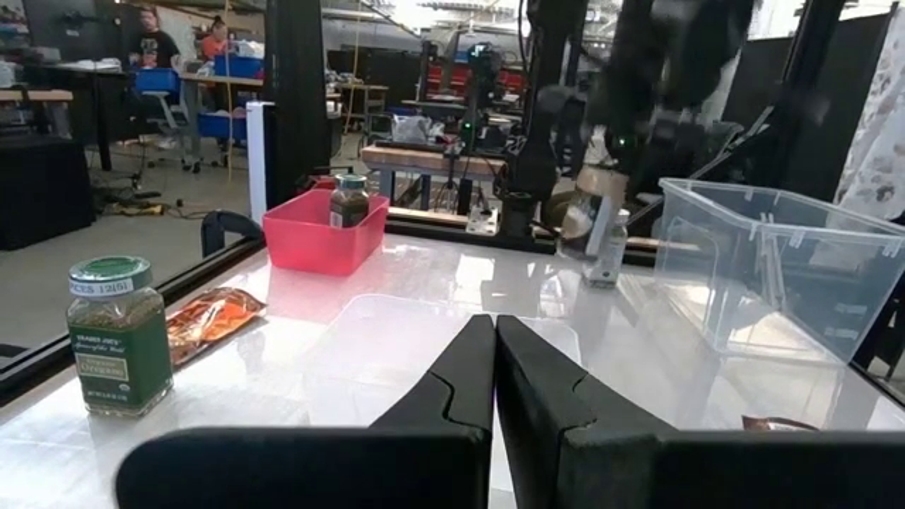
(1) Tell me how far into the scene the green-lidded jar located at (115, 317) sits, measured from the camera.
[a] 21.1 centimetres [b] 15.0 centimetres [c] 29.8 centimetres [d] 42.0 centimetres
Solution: c
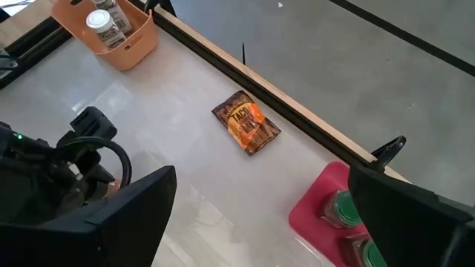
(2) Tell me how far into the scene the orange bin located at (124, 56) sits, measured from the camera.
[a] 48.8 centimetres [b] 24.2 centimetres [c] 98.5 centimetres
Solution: a
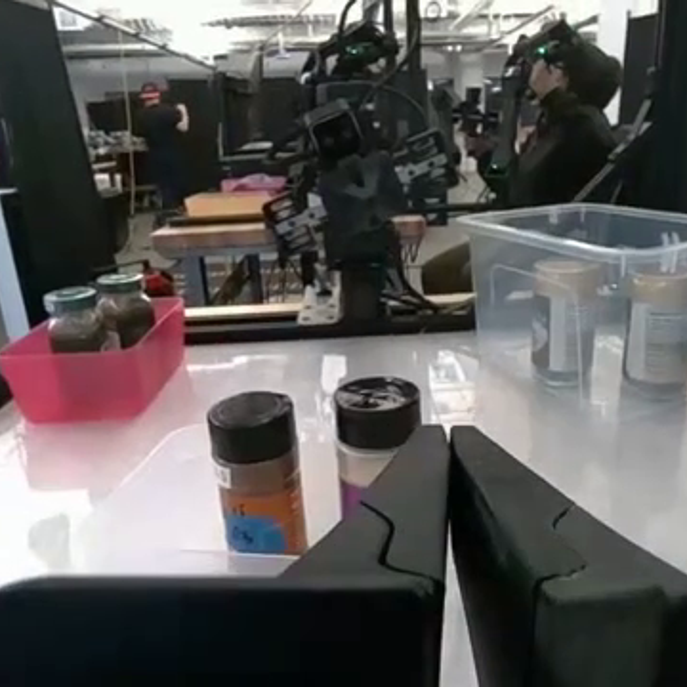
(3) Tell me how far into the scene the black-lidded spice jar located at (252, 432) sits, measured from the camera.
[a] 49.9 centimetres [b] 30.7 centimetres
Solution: b
